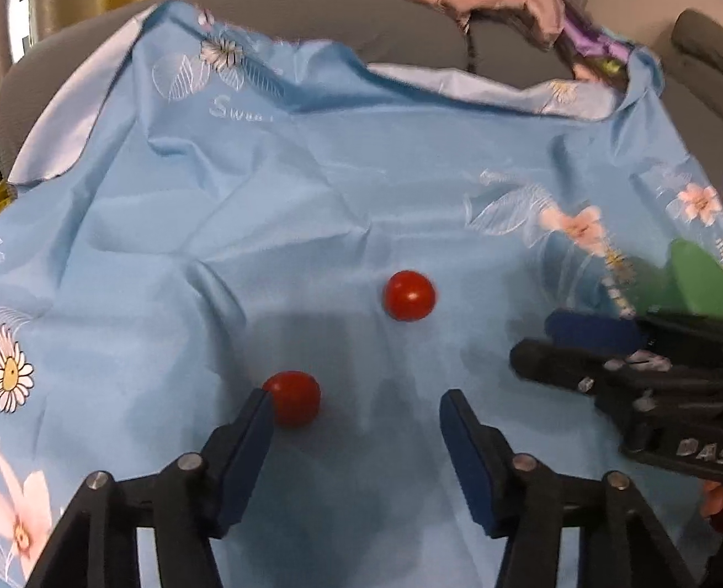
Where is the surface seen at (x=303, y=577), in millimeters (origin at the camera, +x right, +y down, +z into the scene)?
(-26, 125, 109)

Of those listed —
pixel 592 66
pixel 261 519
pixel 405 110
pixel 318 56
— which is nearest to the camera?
pixel 261 519

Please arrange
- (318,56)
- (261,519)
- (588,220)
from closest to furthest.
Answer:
(261,519) < (588,220) < (318,56)

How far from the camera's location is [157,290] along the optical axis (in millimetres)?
163

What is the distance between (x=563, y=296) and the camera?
23.7cm

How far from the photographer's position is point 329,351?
0.19 m

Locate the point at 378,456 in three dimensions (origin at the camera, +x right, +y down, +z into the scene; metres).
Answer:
(0.009, 0.081, 0.155)

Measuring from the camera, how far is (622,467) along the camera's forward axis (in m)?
0.15

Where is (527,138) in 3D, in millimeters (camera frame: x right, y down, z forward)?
(256, -244, 440)

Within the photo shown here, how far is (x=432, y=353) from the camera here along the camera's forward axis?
197 millimetres

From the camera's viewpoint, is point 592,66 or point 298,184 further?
point 592,66

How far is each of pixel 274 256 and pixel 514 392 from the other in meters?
0.17

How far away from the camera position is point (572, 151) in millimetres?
396

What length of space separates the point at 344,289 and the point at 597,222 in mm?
263

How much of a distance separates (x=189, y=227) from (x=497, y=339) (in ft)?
0.76

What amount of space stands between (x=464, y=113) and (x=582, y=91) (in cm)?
27.1

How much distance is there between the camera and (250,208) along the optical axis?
21.9 cm

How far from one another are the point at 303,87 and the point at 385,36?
161mm

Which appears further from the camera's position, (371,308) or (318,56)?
(318,56)

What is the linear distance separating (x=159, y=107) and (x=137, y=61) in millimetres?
83

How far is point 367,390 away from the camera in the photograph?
178 millimetres

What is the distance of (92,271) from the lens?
0.17m
